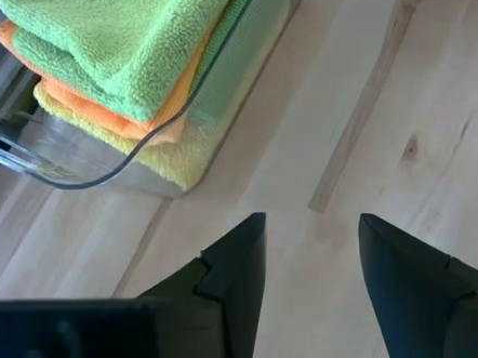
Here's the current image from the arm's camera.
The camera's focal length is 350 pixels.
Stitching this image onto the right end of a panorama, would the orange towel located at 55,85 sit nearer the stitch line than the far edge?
Yes
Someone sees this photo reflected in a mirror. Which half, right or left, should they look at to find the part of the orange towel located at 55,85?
Right
